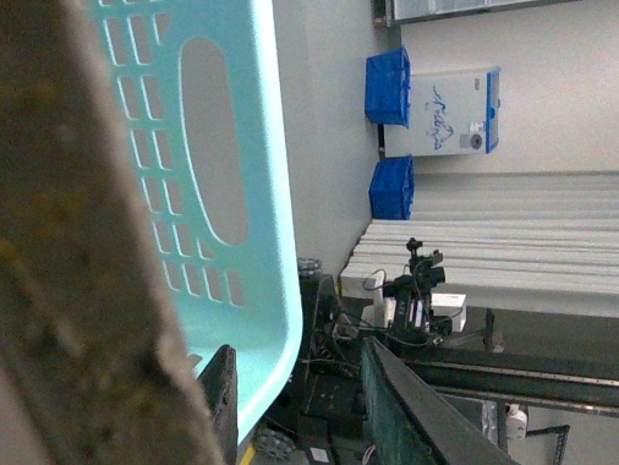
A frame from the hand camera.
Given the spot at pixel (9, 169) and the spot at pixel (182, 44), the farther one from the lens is the spot at pixel (182, 44).
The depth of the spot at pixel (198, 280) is 27.7 cm.
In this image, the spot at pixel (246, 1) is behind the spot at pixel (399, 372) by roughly 11.4 cm.
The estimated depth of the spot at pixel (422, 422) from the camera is 7.2 cm.
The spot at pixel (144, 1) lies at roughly 21.8 cm from the camera.
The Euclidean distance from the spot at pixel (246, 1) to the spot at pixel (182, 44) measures 3.8 cm.
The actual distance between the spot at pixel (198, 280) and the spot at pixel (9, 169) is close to 22.8 cm.
